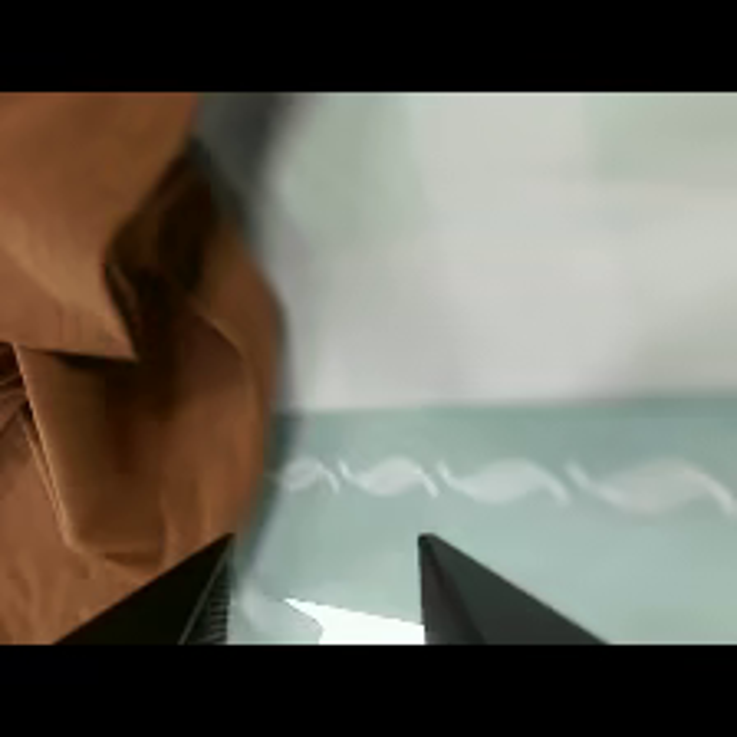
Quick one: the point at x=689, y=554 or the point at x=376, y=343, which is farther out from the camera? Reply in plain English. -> The point at x=376, y=343, it's more distant.
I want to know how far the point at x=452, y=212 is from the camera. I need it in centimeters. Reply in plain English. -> Maybe 17.1 centimetres.
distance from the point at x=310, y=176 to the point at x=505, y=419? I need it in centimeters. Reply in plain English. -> approx 8.0 centimetres
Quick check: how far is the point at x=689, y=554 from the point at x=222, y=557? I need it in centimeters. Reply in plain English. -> They're about 10.2 centimetres apart.
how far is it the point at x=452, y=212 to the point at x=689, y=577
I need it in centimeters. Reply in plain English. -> Close to 9.4 centimetres.
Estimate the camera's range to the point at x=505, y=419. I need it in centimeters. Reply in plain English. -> 17.8 centimetres from the camera.
